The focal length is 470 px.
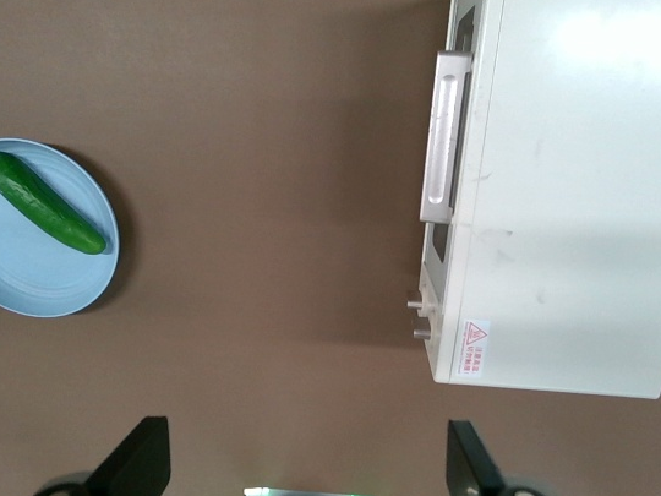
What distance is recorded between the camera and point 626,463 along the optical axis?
65.9 centimetres

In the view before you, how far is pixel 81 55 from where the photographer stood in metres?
0.553

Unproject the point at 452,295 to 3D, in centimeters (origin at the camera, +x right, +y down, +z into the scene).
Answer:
(10.2, 4.0, 38.9)

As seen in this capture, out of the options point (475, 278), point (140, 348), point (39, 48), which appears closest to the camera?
point (475, 278)

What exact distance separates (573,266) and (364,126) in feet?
0.943

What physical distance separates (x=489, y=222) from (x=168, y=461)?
301mm

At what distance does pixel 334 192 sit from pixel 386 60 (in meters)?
0.162

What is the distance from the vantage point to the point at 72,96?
56.6 centimetres

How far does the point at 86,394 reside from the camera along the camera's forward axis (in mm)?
681

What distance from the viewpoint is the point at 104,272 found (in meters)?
0.608

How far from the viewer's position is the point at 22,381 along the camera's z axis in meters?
0.681

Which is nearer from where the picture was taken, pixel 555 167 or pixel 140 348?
pixel 555 167

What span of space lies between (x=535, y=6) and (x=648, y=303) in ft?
0.822

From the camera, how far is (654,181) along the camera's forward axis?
1.151 feet

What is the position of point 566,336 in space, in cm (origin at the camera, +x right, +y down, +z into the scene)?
(20.1, 7.5, 39.1)

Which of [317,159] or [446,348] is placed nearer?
[446,348]

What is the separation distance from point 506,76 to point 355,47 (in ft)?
0.785

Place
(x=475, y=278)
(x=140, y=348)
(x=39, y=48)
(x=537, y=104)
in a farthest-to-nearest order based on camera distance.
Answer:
(x=140, y=348) > (x=39, y=48) > (x=475, y=278) > (x=537, y=104)

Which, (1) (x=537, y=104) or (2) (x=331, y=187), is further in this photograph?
(2) (x=331, y=187)

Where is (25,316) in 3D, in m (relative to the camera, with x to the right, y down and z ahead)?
(-0.416, 0.094, 0.652)

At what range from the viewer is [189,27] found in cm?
53.8

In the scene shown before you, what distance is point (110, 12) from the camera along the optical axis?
0.538m

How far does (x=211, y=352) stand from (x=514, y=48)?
20.40 inches
